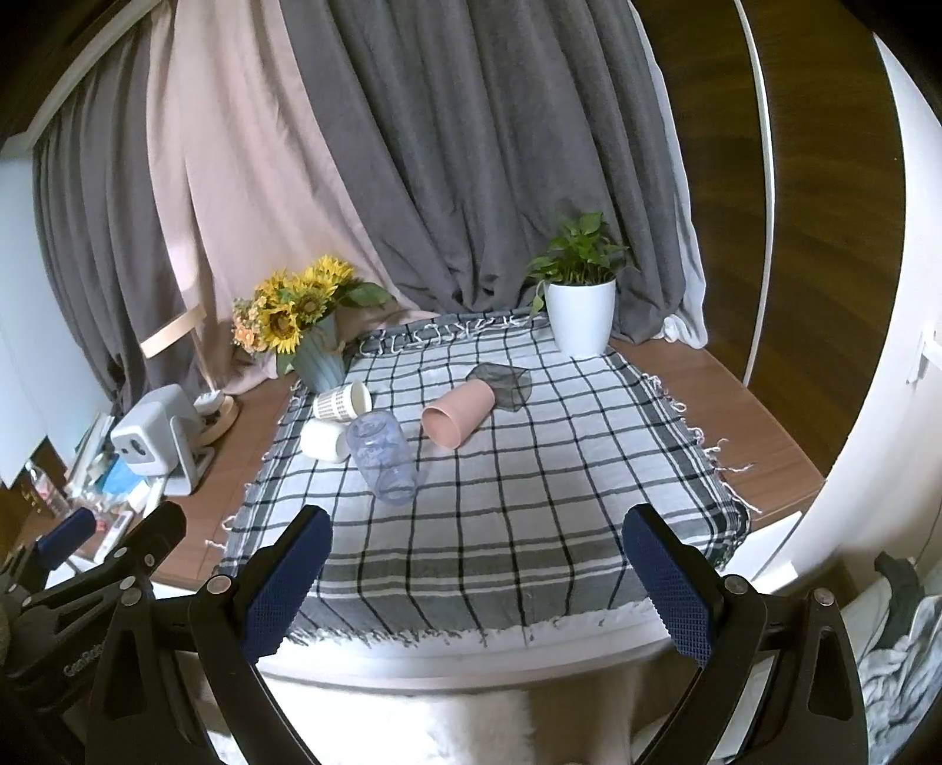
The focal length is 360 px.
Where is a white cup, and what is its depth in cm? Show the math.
Position in the image: (322, 436)
Edge pixels: (323, 460), (327, 420)
Size in the image = √((327 - 323)² + (460 - 420)²) = 40 px
Real size ≈ 6.1 cm
Distance from the camera = focal length · real size / size in the image = 360 · 6.1 / 40 = 54.9 cm
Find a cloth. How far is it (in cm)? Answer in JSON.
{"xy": [508, 535], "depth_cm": 39.8}
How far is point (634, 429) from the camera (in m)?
0.498
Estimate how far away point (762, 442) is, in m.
0.425
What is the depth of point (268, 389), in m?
0.829
